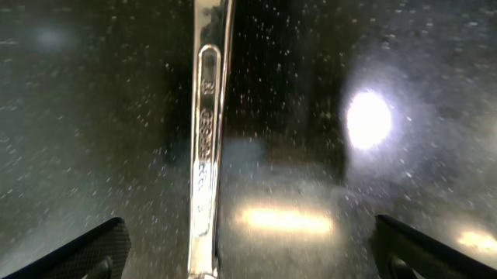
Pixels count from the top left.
How far does the arm still need to advance before the fingertips are even with the wrench near (206, 139)? [millimetres] Reply in plain English.

Counting only the direction the gripper points, the wrench near (206, 139) is ahead of the jaw tips by 32 mm.

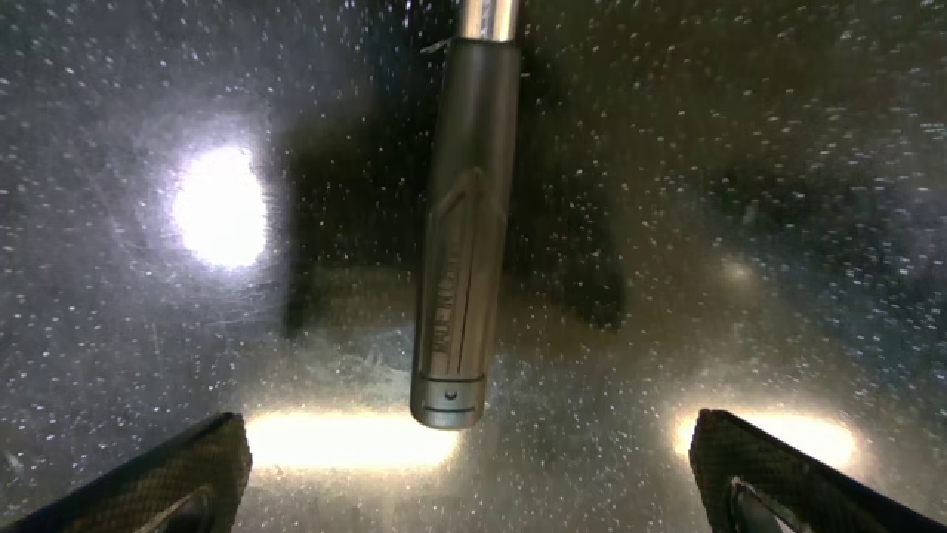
How far does the arm still need to advance before the fingertips are even with the hammer near (460, 222)? [millimetres] Reply in plain English.

Counting only the direction the gripper points, the hammer near (460, 222) is ahead of the jaw tips by 8 mm.

